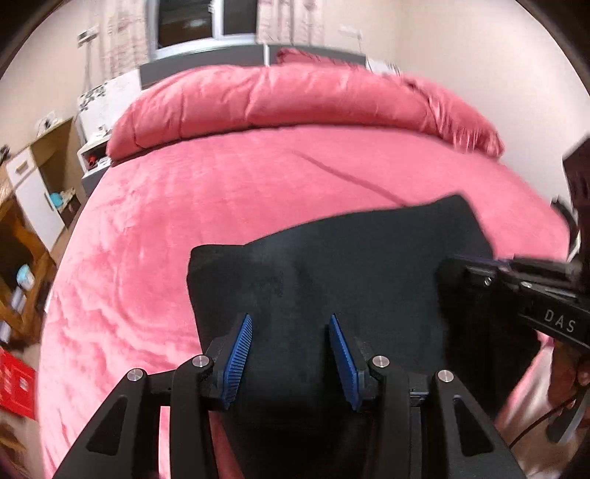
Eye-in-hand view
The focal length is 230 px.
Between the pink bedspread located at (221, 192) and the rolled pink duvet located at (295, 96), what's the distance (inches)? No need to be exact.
16
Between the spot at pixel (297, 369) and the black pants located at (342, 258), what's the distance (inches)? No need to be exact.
3
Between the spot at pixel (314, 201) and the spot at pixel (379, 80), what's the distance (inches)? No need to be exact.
27
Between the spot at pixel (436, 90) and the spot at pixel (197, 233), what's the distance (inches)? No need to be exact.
41
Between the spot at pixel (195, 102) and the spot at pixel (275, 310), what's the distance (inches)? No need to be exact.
23
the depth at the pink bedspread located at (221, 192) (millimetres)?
339
